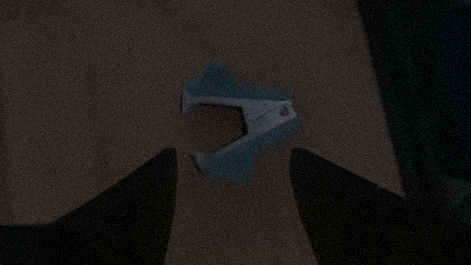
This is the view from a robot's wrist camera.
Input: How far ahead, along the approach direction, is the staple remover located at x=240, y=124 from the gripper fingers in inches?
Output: 2.2 inches
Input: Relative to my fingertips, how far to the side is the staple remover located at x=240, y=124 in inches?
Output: right 0.3 inches
